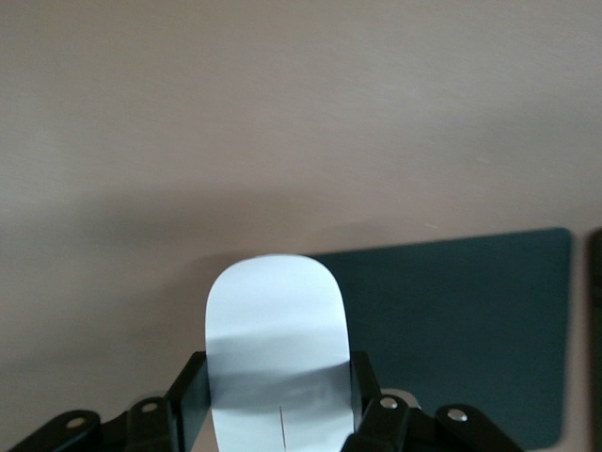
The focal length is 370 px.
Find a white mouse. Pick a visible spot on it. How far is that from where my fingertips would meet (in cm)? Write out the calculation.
Where the fingertips would meet: at (281, 368), depth ≈ 16.4 cm
White mouse: at (275, 326), depth ≈ 14.5 cm
Forward = object depth − fingertip depth = 14.5 − 16.4 = -1.9 cm
Right of the fingertips ≈ -0.1 cm
Down from the fingertips ≈ -2.4 cm
Distance = √(forward² + right² + down²) = √((-1.9)² + (-0.1)² + (-2.4)²) = 3.1 cm
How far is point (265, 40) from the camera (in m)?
0.198
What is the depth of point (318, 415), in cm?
15.0
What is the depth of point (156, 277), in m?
0.214
